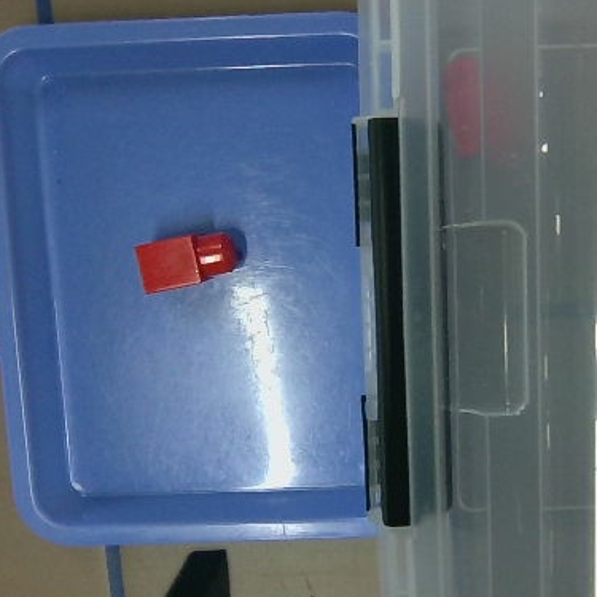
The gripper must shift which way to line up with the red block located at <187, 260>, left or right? left
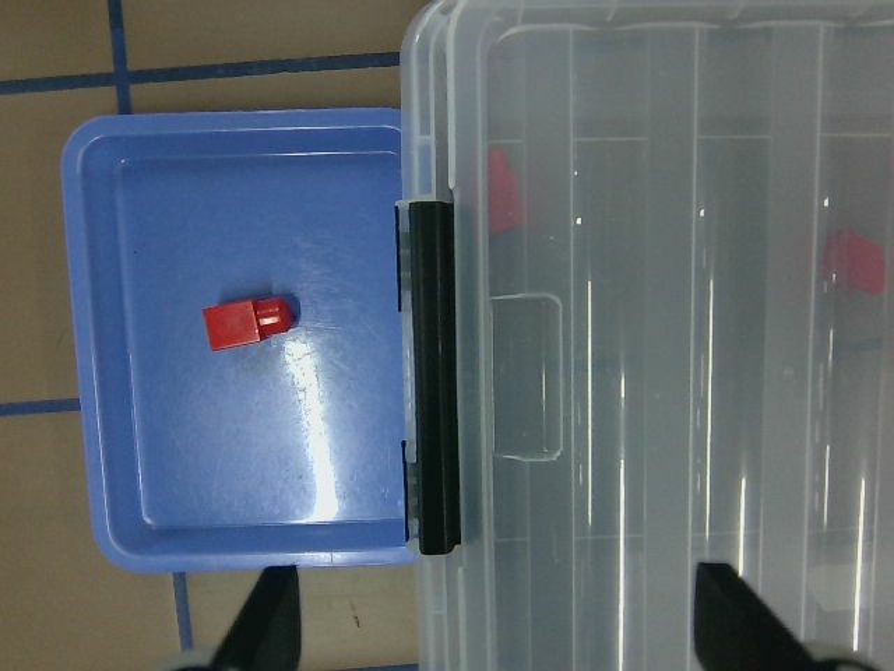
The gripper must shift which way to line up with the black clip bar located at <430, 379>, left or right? left
